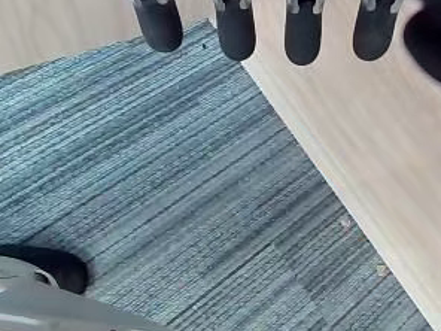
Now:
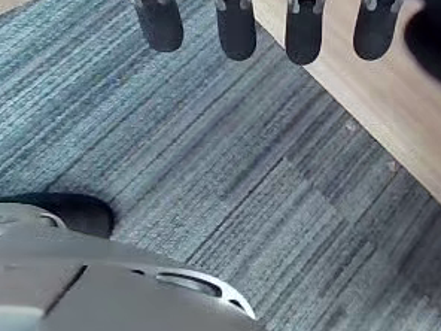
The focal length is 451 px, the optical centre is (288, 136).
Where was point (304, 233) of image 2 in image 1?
[278, 326]
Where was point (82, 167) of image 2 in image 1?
[70, 221]
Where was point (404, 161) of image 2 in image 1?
[392, 265]
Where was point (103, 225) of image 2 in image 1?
[76, 286]
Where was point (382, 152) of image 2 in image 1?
[372, 255]
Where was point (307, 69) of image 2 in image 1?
[307, 152]
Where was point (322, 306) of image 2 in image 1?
out of view
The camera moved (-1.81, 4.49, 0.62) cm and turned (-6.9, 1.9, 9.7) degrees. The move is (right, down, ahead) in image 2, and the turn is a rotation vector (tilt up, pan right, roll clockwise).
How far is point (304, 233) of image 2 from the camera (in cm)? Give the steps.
In image 1: (278, 326)
Lens distortion: small
Corrected for the turn = (278, 326) rotated by (6.9, -1.9, -9.7) degrees = (290, 265)
Parallax in y = 265 - 233 = 32 px
Pixels from centre = 265 - 136 = 129 px
Depth = (focal length * move down - pixels from centre * move ahead) / parallax = (451 * 4.49 - 129 * 0.62) / 32 = (2024.99 - 79.98) / 32 = 1945.01 / 32 = 60.8 cm
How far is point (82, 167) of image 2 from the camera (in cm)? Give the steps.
In image 1: (70, 221)
Lens distortion: small
Corrected for the turn = (70, 221) rotated by (6.9, -1.9, -9.7) degrees = (69, 203)
Parallax in y = 203 - 167 = 36 px
Pixels from centre = 203 - 136 = 67 px
Depth = (focal length * move down - pixels from centre * move ahead) / parallax = (451 * 4.49 - 67 * 0.62) / 36 = (2024.99 - 41.54) / 36 = 1983.45 / 36 = 55.1 cm
